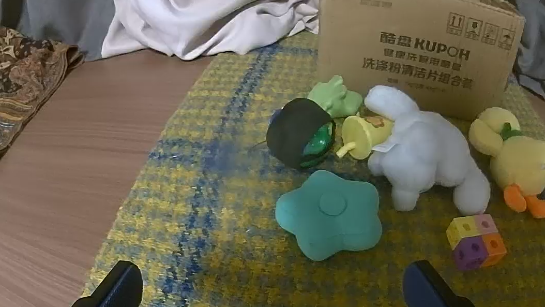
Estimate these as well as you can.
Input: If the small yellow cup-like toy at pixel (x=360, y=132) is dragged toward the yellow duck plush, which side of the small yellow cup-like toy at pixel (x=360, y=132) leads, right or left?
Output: right
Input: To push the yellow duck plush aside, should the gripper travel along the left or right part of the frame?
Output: right
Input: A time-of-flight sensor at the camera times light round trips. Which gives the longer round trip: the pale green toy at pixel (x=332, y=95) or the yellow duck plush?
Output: the pale green toy
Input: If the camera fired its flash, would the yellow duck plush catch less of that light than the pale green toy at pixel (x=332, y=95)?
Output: no
